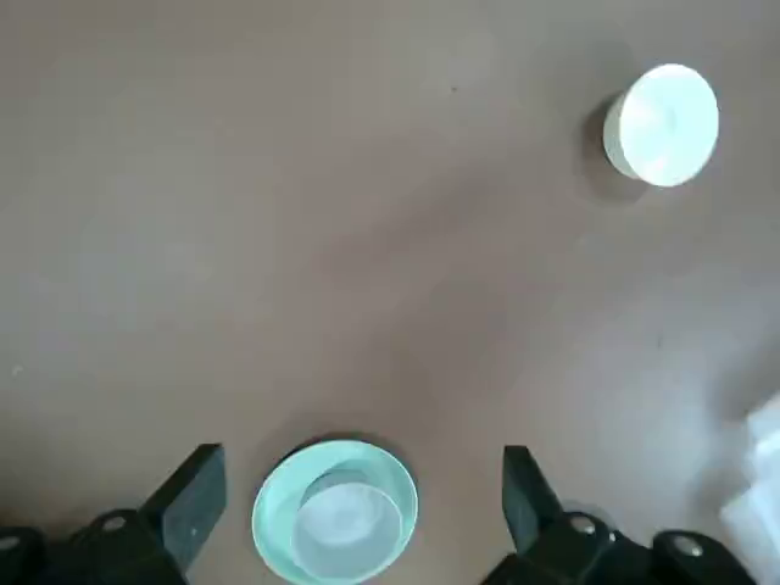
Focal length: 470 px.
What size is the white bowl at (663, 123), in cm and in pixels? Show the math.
Actual size ≈ 12.2 cm
Edge pixels: (643, 181), (682, 64)
Size in the image = sqrt((682 - 643)^2 + (181 - 64)^2) = 123 px
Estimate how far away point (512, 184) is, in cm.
51.5
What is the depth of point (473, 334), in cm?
53.8
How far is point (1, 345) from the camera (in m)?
0.44
